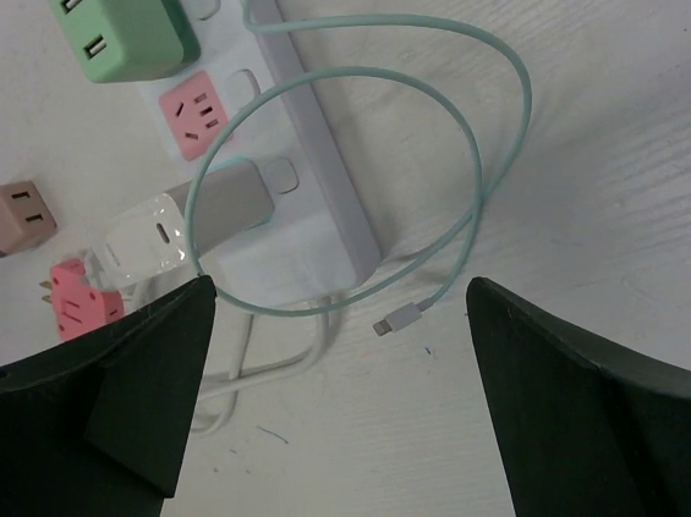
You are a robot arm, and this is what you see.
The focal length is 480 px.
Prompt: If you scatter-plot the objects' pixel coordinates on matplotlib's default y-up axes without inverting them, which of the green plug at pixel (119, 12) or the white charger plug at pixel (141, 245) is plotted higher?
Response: the white charger plug

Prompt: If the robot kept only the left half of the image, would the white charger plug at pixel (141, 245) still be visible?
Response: yes

